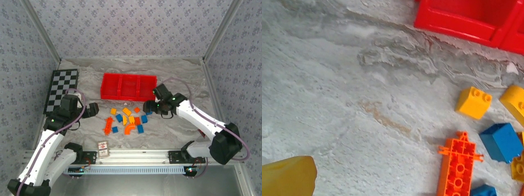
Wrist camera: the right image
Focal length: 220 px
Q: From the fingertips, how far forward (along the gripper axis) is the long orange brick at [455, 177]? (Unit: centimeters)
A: 11.5 centimeters
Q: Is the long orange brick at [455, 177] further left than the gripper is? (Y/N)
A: N
